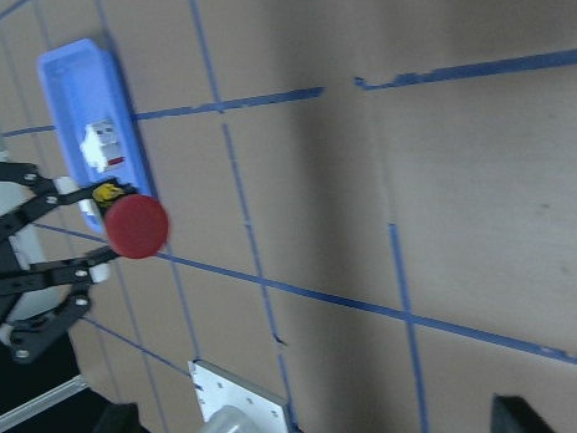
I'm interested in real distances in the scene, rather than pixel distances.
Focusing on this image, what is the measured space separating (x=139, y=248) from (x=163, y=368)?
794 millimetres

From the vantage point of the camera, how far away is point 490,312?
526 mm

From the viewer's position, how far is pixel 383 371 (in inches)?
25.95

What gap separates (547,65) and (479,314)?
0.230 m

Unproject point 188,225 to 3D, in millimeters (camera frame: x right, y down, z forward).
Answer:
(-153, 14, 881)

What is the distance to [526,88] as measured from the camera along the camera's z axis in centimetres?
43.4

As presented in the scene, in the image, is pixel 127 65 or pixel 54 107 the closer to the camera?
pixel 127 65

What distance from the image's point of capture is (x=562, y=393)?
49.9cm

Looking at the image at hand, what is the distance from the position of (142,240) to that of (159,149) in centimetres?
47.6

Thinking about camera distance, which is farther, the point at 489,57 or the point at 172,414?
the point at 172,414

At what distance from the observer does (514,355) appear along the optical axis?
0.522 m

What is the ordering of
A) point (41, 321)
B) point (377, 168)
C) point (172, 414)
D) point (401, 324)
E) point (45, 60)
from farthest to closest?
1. point (172, 414)
2. point (45, 60)
3. point (401, 324)
4. point (377, 168)
5. point (41, 321)

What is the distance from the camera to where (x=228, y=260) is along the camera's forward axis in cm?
83.1

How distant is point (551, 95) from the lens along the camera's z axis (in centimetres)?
42.2

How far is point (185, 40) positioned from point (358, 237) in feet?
1.106

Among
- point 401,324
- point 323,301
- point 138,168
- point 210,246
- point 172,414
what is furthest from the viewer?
point 172,414

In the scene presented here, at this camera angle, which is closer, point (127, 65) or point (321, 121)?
point (321, 121)

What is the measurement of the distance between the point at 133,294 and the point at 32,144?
44.7 cm

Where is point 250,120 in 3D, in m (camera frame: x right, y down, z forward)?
(-0.045, -0.115, 0.685)

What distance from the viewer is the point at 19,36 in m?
1.131

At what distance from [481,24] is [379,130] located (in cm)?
13.8

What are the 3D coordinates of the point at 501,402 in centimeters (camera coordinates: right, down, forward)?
(5.2, 4.5, 14.3)

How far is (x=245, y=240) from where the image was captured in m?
0.778
